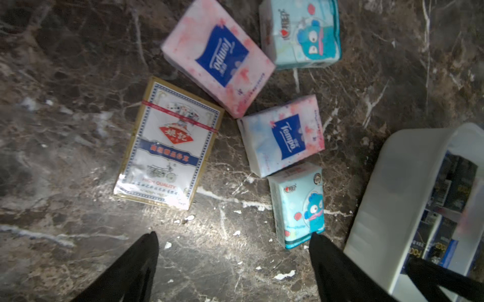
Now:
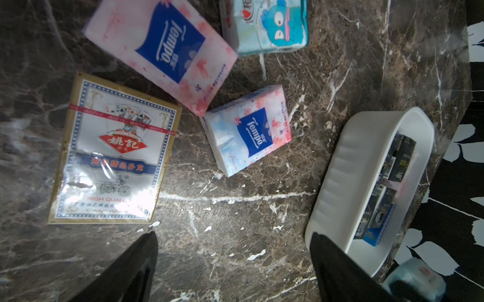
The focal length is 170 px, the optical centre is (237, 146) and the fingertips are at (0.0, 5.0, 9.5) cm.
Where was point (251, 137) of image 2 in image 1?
[285, 141]
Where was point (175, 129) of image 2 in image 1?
[217, 128]
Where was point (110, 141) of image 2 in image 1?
[166, 132]
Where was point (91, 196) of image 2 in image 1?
[146, 178]
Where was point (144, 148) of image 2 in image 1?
[191, 141]
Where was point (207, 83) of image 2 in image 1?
[247, 88]
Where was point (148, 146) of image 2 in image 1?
[194, 140]
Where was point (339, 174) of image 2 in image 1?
[380, 194]
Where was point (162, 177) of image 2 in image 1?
[201, 172]
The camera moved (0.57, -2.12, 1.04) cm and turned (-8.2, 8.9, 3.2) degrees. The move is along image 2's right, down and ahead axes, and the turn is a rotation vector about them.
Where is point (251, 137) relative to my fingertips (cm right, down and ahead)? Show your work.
Same point in image 1: (285, 141)
Lens distortion: small
Without the rotation = (285, 141) rotated by (8.2, -8.9, -3.2) degrees = (257, 115)
Shift in y = 115 - 137 = -22 px
Pixels from centre = 115 - 146 = -31 px
Depth = (focal length · move down - pixels from centre · move ahead) / shift = (170 · (-2.12) - (-31) · 1.04) / (-22) = (-360.4 - (-32.24)) / (-22) = -328.16 / (-22) = 14.9 cm
Right of the camera = (x - centre x) · depth / focal length = (251 - 237) · 14.9 / 170 = 1.2 cm
Down from the camera = (y - centre y) · depth / focal length = (137 - 146) · 14.9 / 170 = -0.8 cm
From the fingertips = (right, down, depth) - fingertips = (1.2, -0.8, 14.9) - (0.0, 5.0, 9.5) = (1.2, -5.8, 5.4) cm
Would the fingertips close on that exact spot? no
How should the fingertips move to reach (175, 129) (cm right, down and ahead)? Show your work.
Same point in image 1: (217, 128)
Lens distortion: small
Without the rotation = (217, 128) rotated by (8.2, -8.9, -3.2) degrees = (187, 104)
Shift in y = 104 - 129 = -25 px
Pixels from centre = 104 - 146 = -42 px
Depth = (focal length · move down - pixels from centre · move ahead) / shift = (170 · (-2.12) - (-42) · 1.04) / (-25) = (-360.4 - (-43.68)) / (-25) = -316.72 / (-25) = 12.7 cm
Right of the camera = (x - centre x) · depth / focal length = (175 - 237) · 12.7 / 170 = -4.6 cm
Down from the camera = (y - centre y) · depth / focal length = (129 - 146) · 12.7 / 170 = -1.3 cm
From the fingertips = (right, down, depth) - fingertips = (-4.6, -1.3, 12.7) - (0.0, 5.0, 9.5) = (-4.6, -6.3, 3.2) cm
Would the fingertips close on that exact spot? no
